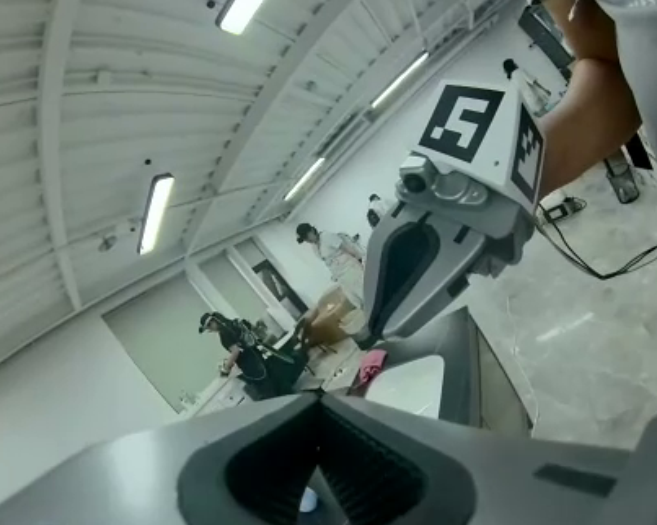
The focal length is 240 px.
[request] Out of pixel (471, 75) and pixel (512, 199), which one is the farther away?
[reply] The more distant is pixel (471, 75).
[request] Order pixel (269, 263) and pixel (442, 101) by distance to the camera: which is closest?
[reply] Pixel (442, 101), by the look of it.
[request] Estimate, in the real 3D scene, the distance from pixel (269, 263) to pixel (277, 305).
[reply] Estimated: 0.93 metres.
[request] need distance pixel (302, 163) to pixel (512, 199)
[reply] 4.23 metres
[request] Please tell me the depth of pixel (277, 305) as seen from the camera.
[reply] The depth is 4.54 metres.
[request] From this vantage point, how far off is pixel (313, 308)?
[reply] Close to 3.99 metres.
